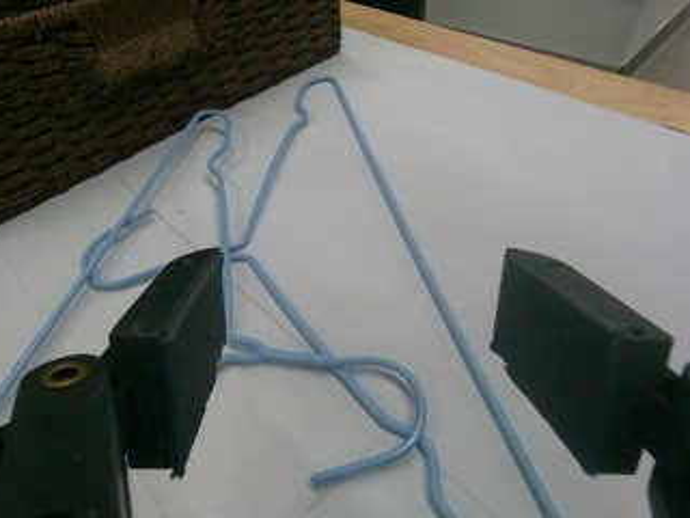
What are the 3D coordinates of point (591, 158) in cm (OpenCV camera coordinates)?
(16.6, -6.8, 32.4)

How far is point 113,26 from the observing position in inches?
11.76

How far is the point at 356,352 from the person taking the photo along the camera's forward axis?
0.231 m

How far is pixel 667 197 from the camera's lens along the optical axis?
29.5 cm

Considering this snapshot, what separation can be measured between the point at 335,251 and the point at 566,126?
0.672 feet

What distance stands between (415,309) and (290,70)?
0.277 m

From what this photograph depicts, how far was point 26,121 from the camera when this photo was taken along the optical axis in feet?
0.967

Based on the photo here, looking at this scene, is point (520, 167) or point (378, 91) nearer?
point (520, 167)

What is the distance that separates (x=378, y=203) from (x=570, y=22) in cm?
164.5

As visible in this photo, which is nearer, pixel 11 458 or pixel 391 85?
pixel 11 458

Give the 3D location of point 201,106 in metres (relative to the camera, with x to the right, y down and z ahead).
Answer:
(-0.118, -0.125, 0.378)

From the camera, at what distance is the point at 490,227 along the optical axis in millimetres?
285

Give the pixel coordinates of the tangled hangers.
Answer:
(225,203)

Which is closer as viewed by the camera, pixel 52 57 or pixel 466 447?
pixel 466 447

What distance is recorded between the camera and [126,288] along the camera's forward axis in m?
0.266

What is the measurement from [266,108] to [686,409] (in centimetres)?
37.5

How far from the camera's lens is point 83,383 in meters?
0.062

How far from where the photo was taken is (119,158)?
13.76 inches
